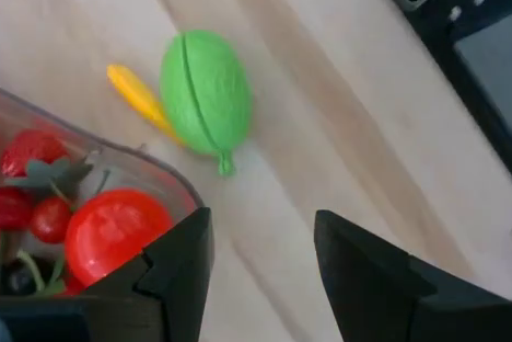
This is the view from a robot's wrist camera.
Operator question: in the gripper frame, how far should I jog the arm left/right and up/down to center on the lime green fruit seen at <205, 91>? 24 millimeters left / 28 millimeters up
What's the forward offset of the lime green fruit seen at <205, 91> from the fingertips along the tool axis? 84 millimeters
